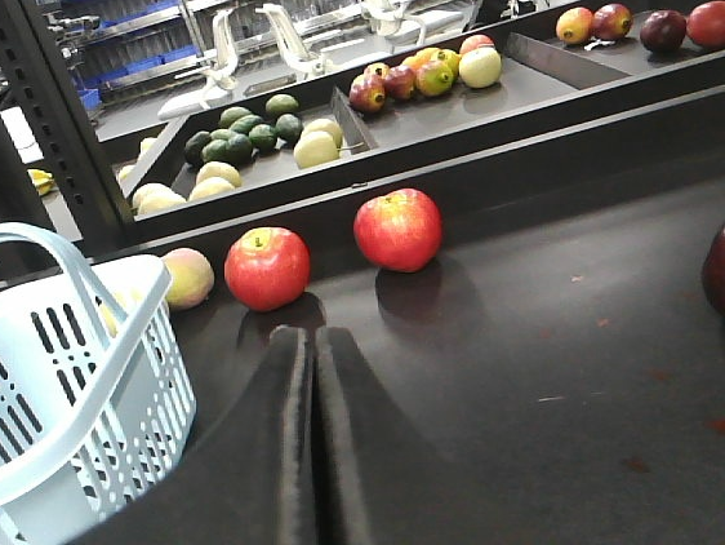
the red apple at (396, 227) distance from lens: 68.2 cm.
depth to the basket at (41, 419): 60.9 cm.
the red apple at (396, 227) span across: 9.7 cm.
